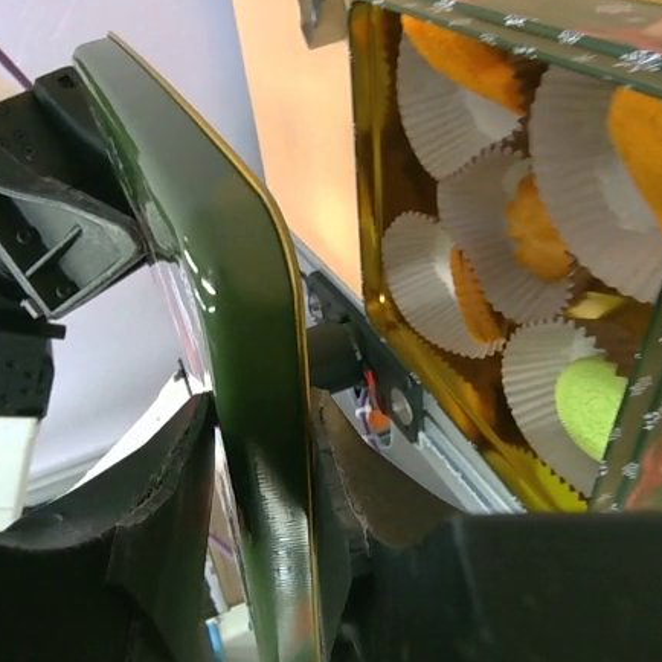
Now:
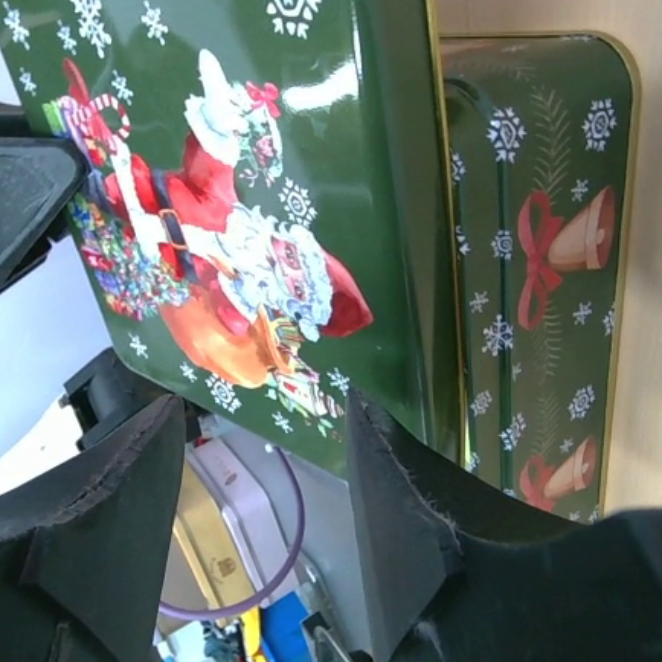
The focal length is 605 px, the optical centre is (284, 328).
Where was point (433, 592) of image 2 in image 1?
on the gripper
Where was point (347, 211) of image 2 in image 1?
moved
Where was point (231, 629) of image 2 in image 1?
hidden
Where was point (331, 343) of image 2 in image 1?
moved
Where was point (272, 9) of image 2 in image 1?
moved
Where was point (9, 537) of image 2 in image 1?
on the gripper
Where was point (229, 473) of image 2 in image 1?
hidden
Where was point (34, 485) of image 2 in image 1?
on the gripper
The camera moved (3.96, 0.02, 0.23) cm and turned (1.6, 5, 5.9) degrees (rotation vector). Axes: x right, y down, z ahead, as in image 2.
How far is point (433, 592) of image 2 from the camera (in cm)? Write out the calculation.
Same point in image 1: it moves with the camera, so can't triangulate
Depth by eye ~ 6.2 cm
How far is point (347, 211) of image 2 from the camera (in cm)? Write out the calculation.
Same point in image 1: it moved, so can't triangulate
Depth by eye ~ 13.0 cm
